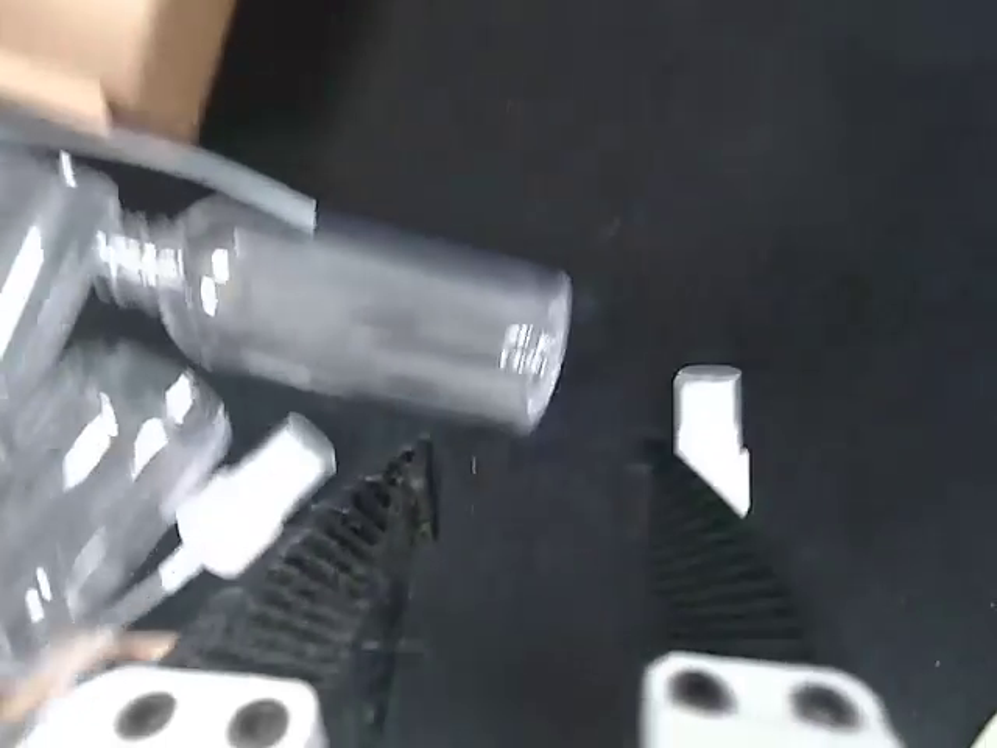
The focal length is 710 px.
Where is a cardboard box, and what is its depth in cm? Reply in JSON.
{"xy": [167, 38], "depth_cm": 15.8}
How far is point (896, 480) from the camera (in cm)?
23.7
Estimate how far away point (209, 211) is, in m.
0.19
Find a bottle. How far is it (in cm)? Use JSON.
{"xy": [362, 310], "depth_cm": 19.3}
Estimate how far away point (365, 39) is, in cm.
19.0
